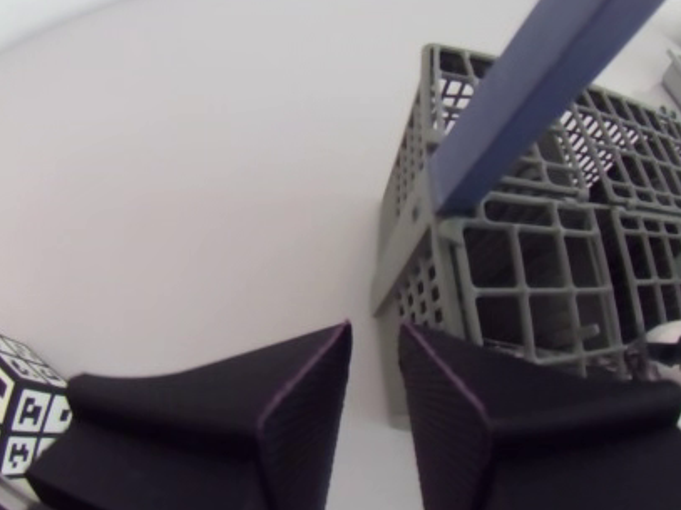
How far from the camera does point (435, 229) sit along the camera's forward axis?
0.344 feet

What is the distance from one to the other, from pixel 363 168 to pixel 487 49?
21.8 centimetres

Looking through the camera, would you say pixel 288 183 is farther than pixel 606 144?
Yes

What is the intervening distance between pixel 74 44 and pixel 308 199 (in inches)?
13.20

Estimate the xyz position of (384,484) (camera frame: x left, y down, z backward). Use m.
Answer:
(-0.020, 0.121, -0.173)

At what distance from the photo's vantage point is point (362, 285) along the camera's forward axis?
21.7cm

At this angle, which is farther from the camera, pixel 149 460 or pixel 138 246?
pixel 138 246

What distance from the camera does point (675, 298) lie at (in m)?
0.103

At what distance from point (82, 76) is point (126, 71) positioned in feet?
0.172

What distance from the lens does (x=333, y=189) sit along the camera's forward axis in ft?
0.787

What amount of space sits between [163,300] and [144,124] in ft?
0.461

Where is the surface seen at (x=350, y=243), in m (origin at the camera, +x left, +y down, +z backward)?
(-0.006, -0.007, -0.226)

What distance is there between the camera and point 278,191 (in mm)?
236

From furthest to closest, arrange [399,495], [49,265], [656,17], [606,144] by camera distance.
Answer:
[656,17], [49,265], [399,495], [606,144]

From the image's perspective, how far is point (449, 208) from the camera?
102mm

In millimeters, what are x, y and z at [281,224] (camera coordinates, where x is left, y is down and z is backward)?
(35, -18, -227)

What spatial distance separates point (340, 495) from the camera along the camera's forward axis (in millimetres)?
169

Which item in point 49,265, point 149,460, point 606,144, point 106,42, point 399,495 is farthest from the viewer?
point 106,42

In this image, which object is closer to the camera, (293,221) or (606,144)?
(606,144)

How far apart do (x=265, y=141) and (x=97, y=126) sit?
0.145 m

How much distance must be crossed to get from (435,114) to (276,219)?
129 millimetres

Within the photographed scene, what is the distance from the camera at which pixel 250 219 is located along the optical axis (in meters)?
0.227

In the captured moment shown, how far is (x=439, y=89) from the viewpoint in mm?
128
